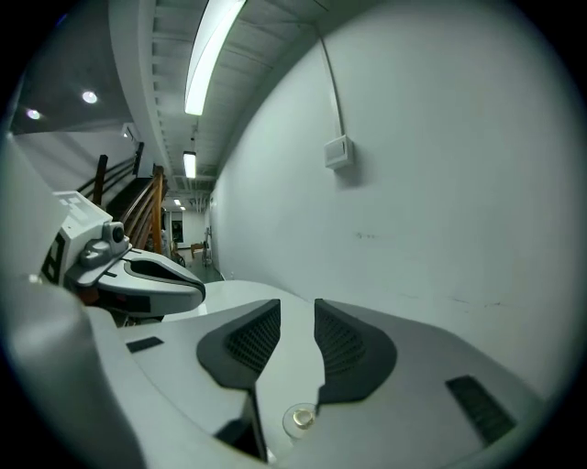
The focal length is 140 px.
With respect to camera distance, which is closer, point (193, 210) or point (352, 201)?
point (352, 201)

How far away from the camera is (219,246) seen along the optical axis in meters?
2.497

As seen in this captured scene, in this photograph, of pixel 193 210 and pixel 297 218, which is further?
pixel 193 210

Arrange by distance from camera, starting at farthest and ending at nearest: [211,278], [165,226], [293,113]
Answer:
[165,226] → [211,278] → [293,113]

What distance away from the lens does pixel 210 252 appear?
365.9cm

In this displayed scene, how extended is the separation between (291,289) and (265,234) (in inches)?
15.35

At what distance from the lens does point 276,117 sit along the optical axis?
2.428 feet

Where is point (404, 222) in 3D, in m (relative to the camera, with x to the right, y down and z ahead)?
(0.269, -0.025, 0.286)

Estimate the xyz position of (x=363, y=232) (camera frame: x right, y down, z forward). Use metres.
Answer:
(0.200, 0.000, 0.378)

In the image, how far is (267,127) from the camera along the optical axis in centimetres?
83.8

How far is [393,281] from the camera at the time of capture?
308mm

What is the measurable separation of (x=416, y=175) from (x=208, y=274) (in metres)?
3.825

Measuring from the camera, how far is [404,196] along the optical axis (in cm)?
28.2

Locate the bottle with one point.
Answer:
(300,419)

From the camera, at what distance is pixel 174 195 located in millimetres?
3534

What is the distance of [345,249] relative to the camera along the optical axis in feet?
1.409

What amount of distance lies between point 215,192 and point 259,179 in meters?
2.355

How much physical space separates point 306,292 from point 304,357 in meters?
0.284
